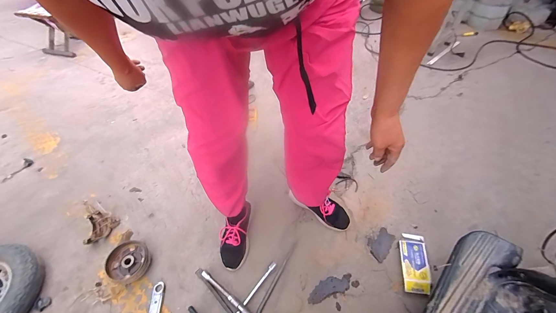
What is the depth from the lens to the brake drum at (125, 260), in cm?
91.8
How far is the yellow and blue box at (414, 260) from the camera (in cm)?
87.5
